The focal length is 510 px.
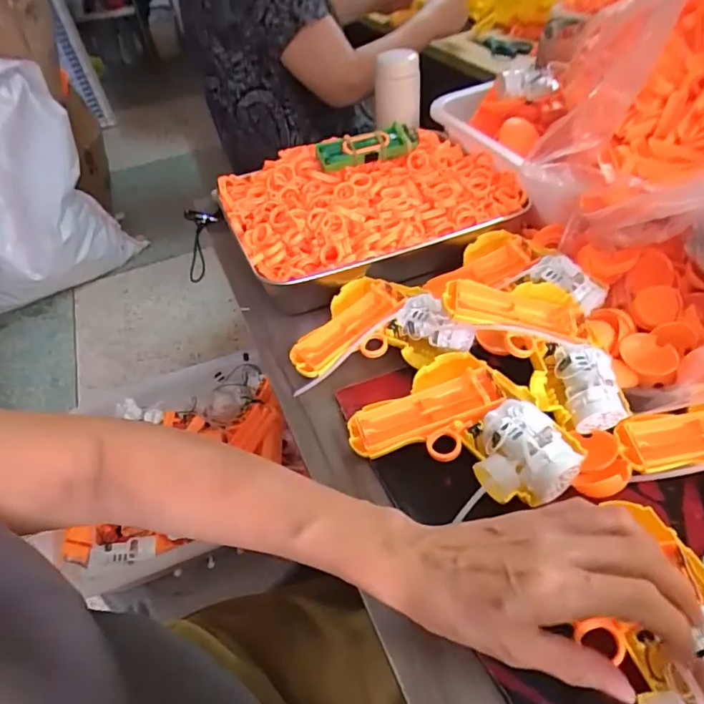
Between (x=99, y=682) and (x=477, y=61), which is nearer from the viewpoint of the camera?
(x=99, y=682)

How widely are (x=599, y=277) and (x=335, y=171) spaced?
0.940 ft

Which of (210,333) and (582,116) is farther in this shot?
(210,333)

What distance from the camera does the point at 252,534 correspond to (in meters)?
0.300

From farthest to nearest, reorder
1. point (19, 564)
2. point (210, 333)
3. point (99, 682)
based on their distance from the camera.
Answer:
point (210, 333) > point (99, 682) > point (19, 564)

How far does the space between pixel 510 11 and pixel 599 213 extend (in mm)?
985

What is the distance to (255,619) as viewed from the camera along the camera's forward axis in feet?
1.497

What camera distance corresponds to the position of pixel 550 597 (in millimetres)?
237

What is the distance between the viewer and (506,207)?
53.6cm

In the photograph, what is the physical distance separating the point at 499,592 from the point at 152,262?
174.1cm

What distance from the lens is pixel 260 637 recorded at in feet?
1.474

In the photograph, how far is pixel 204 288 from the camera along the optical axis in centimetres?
161.0

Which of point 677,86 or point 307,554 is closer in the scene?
point 307,554

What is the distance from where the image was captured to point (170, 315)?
1580 mm

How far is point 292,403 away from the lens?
44.2 centimetres

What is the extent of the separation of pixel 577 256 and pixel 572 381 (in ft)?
0.542

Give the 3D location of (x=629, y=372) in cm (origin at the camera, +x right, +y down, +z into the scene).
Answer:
(22.2, 1.6, 40.9)

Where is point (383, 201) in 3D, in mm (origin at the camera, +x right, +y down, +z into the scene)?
(32, -154, 522)

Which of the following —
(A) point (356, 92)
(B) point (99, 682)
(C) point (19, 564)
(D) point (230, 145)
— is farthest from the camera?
(D) point (230, 145)

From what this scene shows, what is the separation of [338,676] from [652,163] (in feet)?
1.744

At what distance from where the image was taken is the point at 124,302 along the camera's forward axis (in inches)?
64.95

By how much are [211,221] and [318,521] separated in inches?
18.13

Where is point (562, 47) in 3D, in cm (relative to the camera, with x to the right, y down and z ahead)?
(28.8, -41.7, 70.1)
